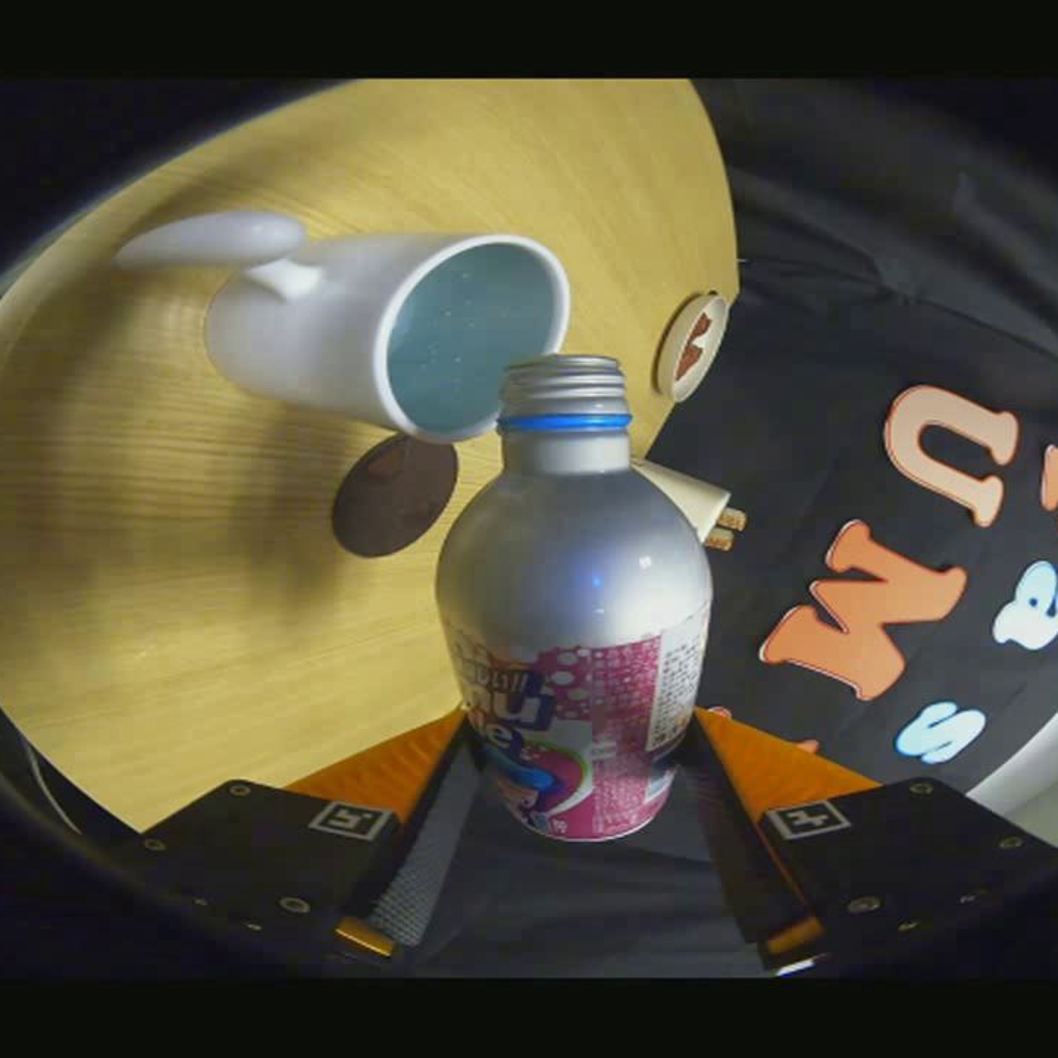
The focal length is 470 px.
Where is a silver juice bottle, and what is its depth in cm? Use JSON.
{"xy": [573, 556], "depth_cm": 9.3}
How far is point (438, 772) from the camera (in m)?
0.101
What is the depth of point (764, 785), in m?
0.089
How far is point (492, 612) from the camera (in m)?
0.096
